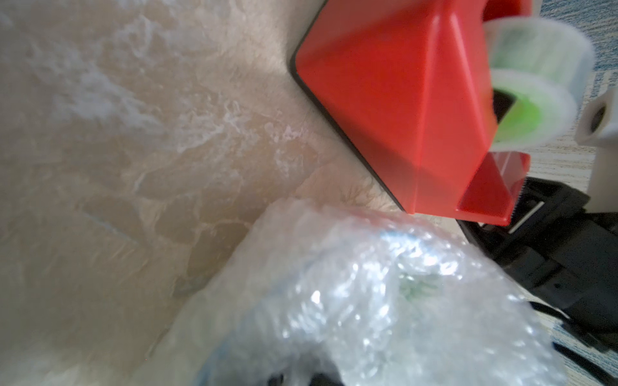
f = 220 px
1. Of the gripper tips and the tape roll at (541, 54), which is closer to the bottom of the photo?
The gripper tips.
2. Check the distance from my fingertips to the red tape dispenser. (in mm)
96 mm.
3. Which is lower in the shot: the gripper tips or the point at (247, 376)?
The point at (247, 376).
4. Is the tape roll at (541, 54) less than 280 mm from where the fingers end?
Yes.
